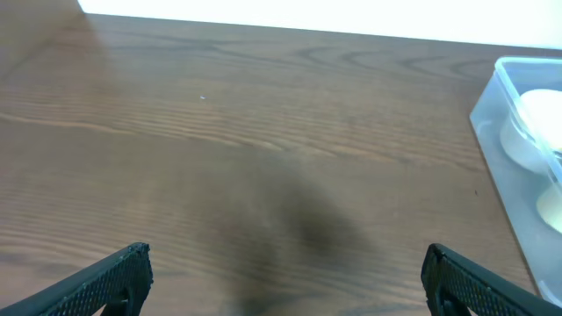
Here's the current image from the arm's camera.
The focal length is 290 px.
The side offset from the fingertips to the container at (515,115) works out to 26 cm to the right.
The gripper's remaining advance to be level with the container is 24 cm.
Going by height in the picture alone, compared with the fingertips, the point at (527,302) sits lower.
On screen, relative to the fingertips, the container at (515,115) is higher.
